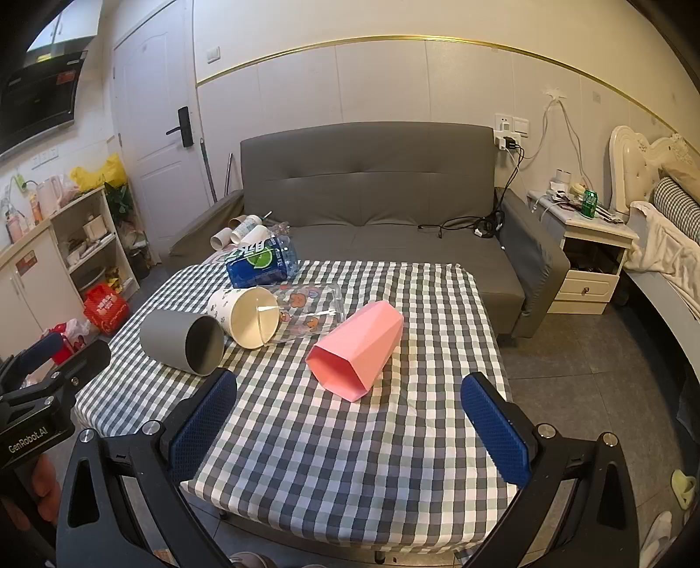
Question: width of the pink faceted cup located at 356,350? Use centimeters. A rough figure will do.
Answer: approximately 6 centimeters

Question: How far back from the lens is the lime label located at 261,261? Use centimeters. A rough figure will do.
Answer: approximately 39 centimeters

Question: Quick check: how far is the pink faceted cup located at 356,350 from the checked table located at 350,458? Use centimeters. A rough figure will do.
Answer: approximately 10 centimeters

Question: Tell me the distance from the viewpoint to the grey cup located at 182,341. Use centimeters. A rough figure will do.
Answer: approximately 24 centimeters

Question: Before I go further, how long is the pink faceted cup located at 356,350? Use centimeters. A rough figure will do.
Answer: approximately 11 centimeters

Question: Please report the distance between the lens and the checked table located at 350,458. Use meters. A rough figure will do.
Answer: approximately 0.20 meters

